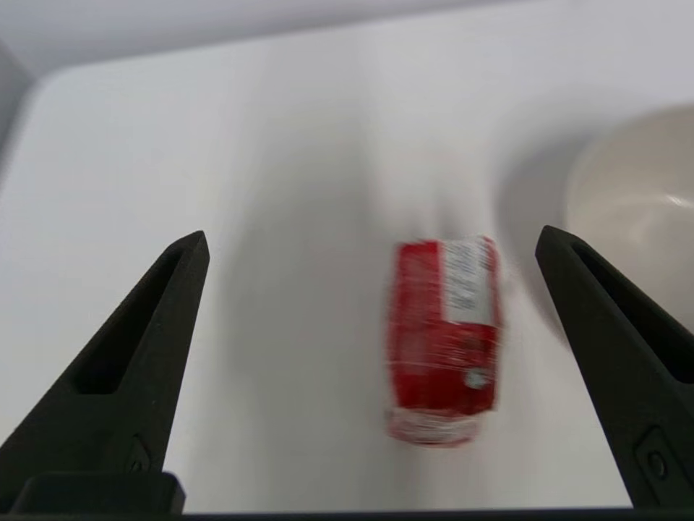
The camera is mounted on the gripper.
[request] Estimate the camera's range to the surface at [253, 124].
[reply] That's 29 cm.
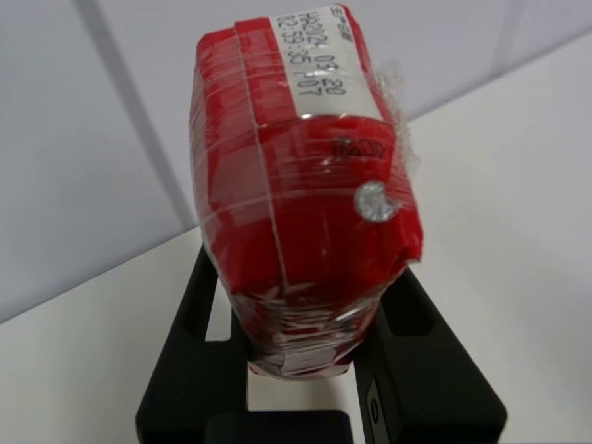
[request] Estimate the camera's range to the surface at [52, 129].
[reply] That's 30 cm.
